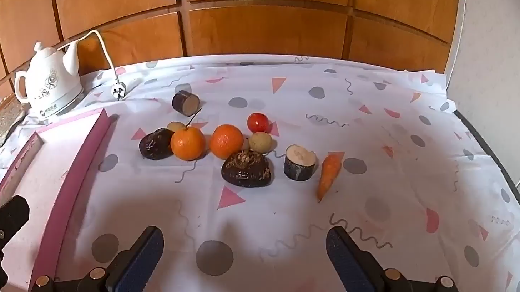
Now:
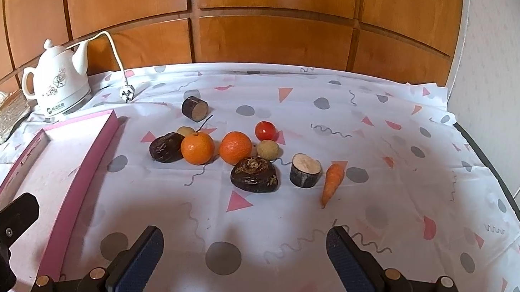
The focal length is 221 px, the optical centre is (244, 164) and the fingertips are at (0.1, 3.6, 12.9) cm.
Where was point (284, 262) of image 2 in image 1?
[279, 261]
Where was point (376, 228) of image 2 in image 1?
[376, 221]
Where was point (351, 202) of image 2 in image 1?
[350, 194]
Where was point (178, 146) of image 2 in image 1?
[167, 142]
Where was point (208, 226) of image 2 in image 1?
[199, 224]
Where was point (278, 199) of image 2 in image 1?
[272, 194]
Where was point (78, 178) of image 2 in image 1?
[69, 178]
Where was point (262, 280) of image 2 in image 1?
[256, 280]
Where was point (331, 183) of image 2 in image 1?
[328, 175]
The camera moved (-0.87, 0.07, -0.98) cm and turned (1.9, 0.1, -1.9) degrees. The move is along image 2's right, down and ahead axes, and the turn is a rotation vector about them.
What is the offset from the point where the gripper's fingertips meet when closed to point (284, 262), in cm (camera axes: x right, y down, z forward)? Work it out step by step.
Same point in image 1: (279, 261)
Lens distortion: small
Without the rotation = (279, 261) rotated by (-1.9, -0.1, 1.9) degrees = (276, 271)
Disparity in y = 271 - 262 = 9 px, too small to triangulate
Depth ≈ 16.7 cm
Right of the camera ≈ 3.3 cm
Down from the camera ≈ 8.1 cm
From the fingertips = (right, down, depth) - fingertips = (3.3, 8.1, 16.7) - (0.1, 3.6, 12.9) = (3.2, 4.5, 3.8) cm
Between the fingers? no
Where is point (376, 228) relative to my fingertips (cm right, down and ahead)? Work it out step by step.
Same point in image 1: (376, 221)
Lens distortion: too large to triangulate
Depth ≈ 18.8 cm
Right of the camera ≈ 13.4 cm
Down from the camera ≈ 6.4 cm
From the fingertips = (right, down, depth) - fingertips = (13.4, 6.4, 18.8) - (0.1, 3.6, 12.9) = (13.3, 2.8, 5.9) cm
Between the fingers? no
